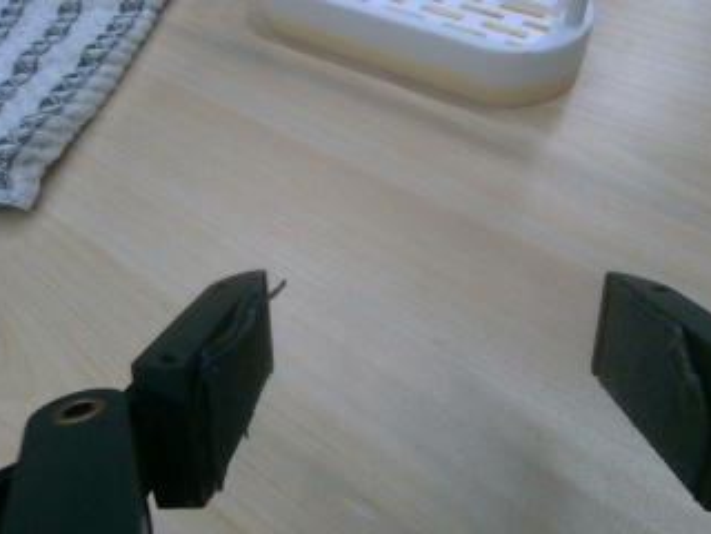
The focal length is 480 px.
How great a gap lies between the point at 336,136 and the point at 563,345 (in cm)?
11.8

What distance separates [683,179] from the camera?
167 mm

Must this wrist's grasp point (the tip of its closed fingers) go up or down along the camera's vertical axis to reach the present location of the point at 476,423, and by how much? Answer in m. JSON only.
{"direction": "down", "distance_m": 0.034}

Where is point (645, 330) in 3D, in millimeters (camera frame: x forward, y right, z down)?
(80, 50, 11)

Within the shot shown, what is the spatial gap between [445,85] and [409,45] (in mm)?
22

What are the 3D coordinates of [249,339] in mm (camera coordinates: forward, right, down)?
(85, -18, 12)

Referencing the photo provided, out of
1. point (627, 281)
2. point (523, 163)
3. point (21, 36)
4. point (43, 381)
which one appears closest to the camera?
point (627, 281)

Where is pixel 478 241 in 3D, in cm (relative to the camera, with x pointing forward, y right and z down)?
(16.2, 4.2, -0.9)

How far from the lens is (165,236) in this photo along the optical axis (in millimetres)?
178

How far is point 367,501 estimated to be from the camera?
12.3 cm

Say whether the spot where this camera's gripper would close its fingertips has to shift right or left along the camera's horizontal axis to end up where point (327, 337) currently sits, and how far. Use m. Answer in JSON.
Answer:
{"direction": "left", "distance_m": 0.025}

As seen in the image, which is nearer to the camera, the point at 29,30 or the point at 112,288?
the point at 112,288

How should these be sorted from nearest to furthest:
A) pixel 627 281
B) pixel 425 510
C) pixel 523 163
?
pixel 627 281, pixel 425 510, pixel 523 163

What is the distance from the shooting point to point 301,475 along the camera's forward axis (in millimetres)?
129

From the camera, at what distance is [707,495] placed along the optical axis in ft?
0.22

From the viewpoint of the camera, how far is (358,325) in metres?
0.15

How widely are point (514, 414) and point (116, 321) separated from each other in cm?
12.7

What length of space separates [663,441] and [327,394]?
0.286 ft

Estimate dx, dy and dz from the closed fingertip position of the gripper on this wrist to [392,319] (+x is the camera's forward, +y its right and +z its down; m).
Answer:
(0.039, -0.005, 0.008)

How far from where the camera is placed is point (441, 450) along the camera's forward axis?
12.8 centimetres

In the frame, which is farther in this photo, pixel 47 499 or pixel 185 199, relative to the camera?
pixel 185 199

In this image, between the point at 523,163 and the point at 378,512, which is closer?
the point at 378,512

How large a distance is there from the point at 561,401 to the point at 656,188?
3.57 inches

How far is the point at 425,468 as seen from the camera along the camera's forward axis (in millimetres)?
126

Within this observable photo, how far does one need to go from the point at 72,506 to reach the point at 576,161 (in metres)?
0.18

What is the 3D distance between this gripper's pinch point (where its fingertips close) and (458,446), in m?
0.04

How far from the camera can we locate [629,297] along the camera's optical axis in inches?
3.31
